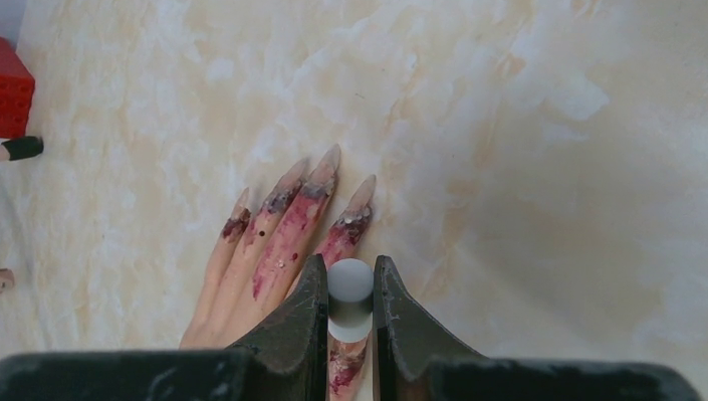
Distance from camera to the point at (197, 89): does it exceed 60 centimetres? No
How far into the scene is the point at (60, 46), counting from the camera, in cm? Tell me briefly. The depth of the point at (60, 46) is 37.3 centimetres.
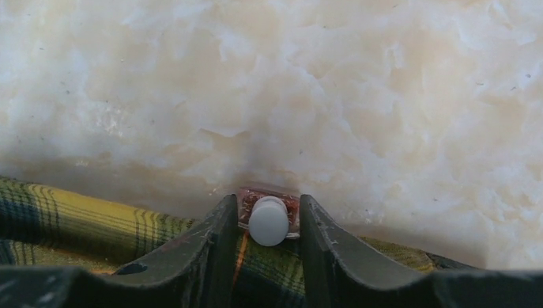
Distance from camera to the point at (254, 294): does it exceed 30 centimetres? No
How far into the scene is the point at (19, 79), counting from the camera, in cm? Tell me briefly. The depth of the point at (19, 79) is 19.5 centimetres.
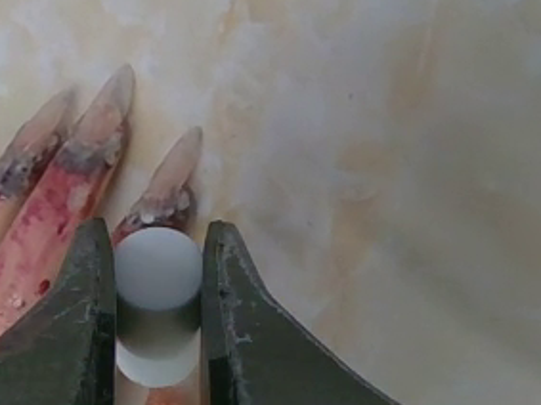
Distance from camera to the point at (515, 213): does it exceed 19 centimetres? No
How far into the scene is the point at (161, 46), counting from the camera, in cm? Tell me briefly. The depth of the point at (161, 46) is 18.3 centimetres.
